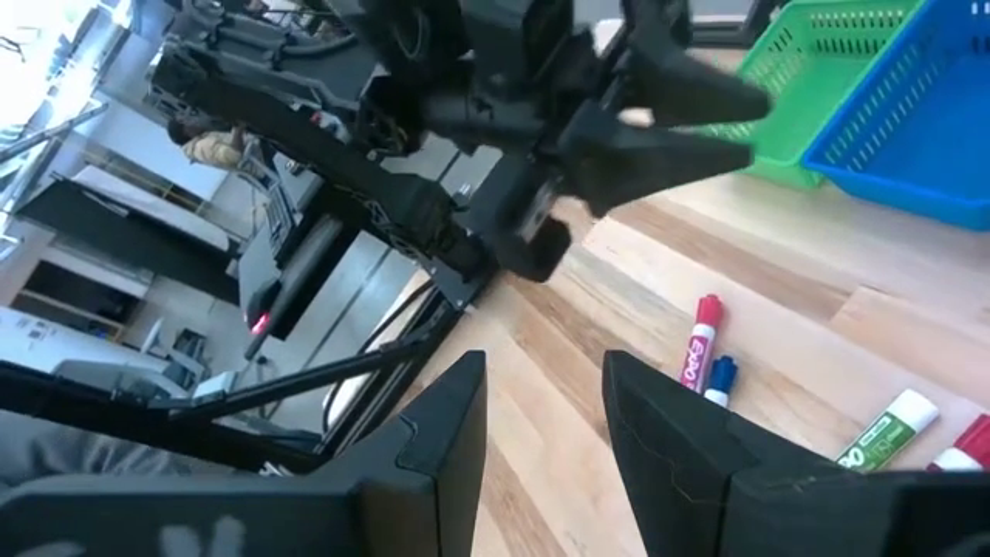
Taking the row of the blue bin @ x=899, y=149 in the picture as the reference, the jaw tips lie below it.
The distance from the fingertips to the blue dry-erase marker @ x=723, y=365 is 31 centimeters.
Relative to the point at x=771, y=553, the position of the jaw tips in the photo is higher.
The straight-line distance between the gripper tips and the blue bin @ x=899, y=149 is 40 centimeters.
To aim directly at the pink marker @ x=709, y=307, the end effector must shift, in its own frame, down.
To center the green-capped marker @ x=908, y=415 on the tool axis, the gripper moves 22 centimeters to the right and 12 centimeters down.
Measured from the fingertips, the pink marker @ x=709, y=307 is 34 centimeters away.
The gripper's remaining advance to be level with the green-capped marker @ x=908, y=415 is 14 centimeters.
